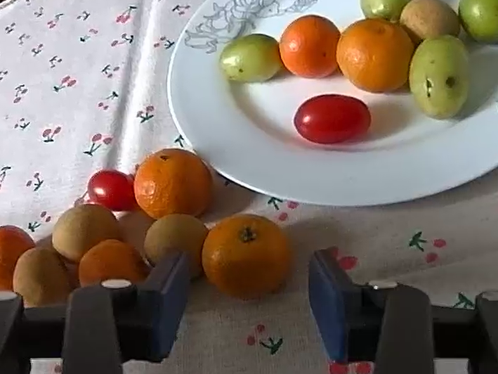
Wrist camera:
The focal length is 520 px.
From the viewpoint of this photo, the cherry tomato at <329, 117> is 21.1 cm away.
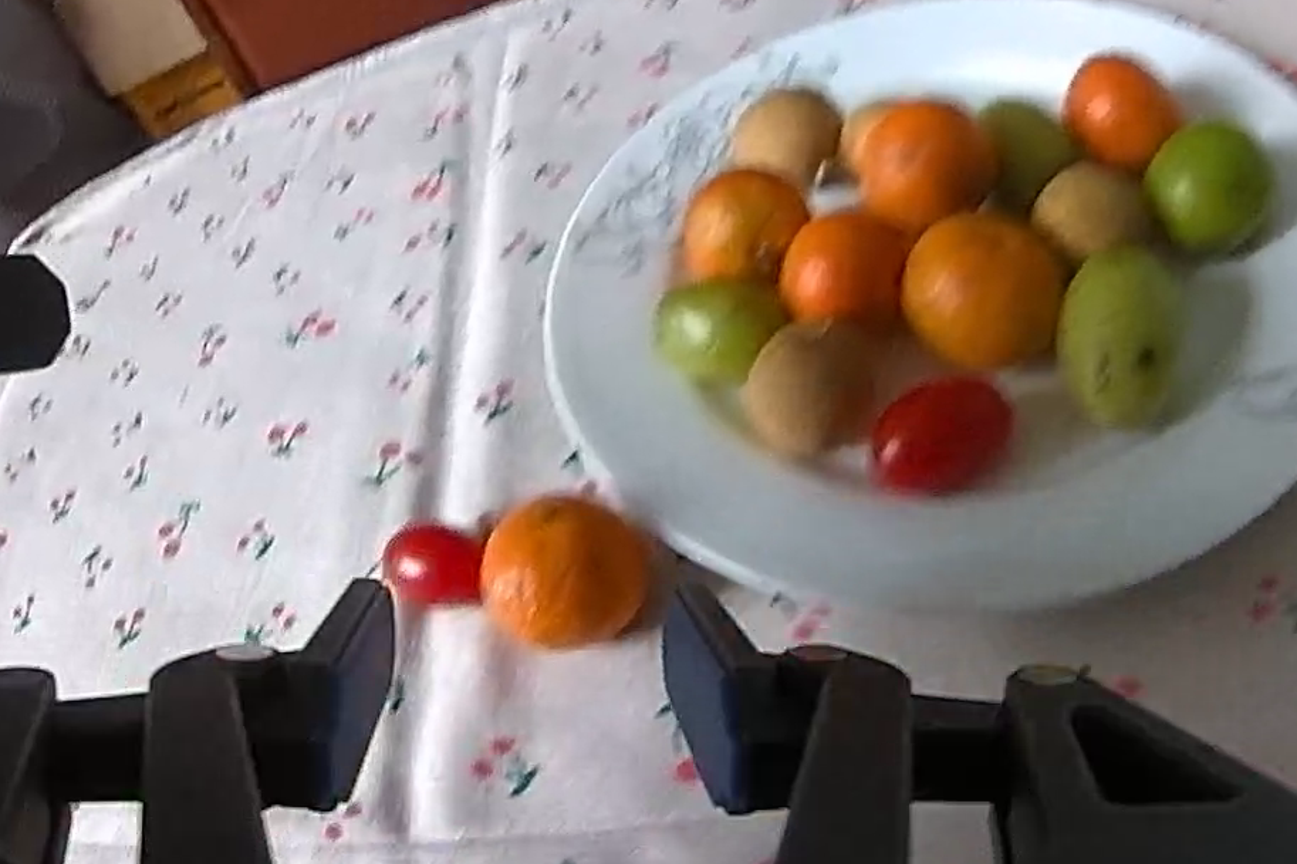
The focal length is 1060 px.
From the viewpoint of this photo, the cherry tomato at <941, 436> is 19.2 cm away.
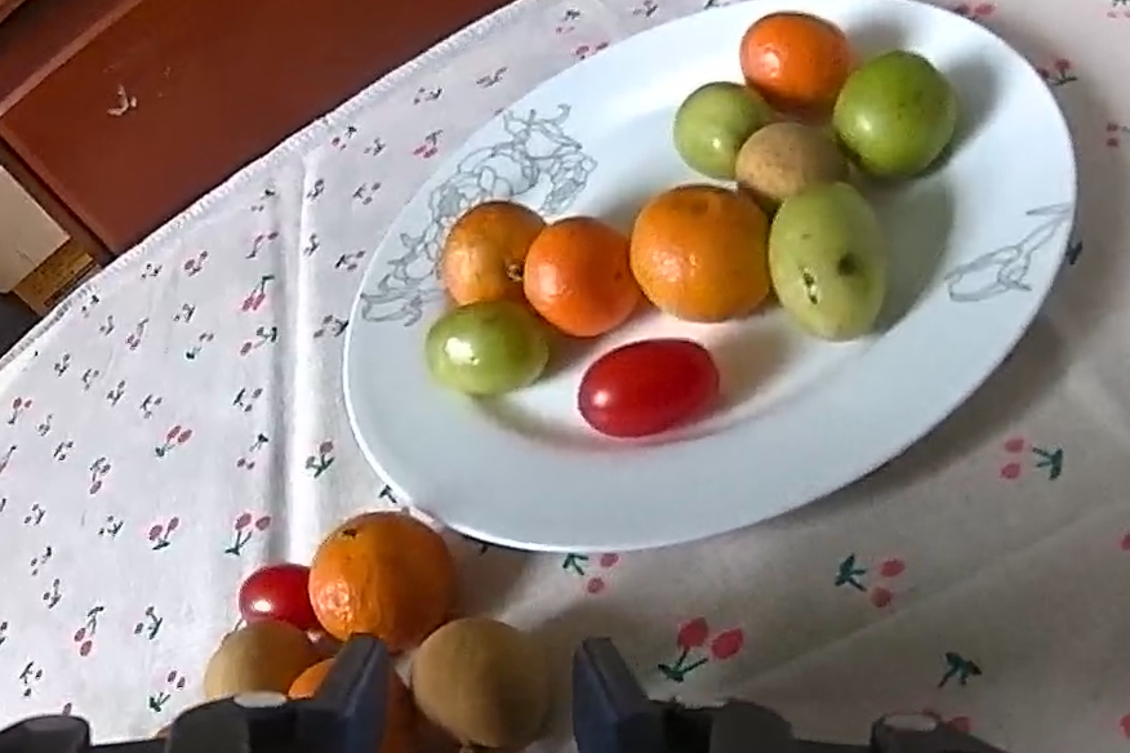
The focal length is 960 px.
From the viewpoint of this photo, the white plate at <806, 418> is 18.9 cm away.
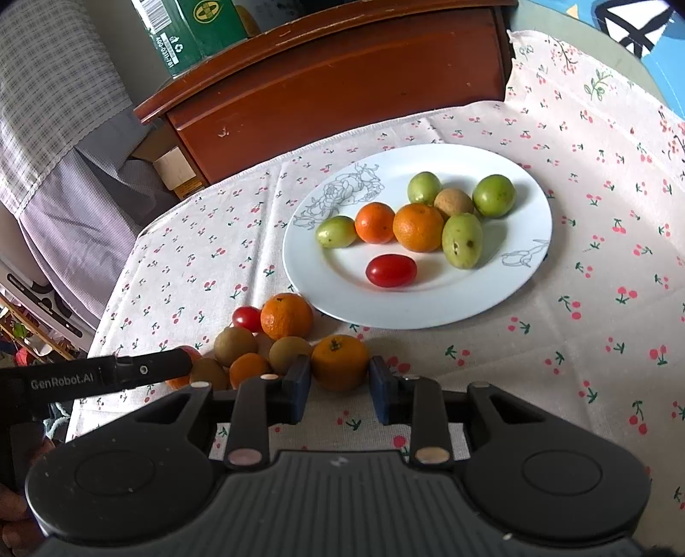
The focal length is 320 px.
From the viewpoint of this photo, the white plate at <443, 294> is 17.9 cm away.
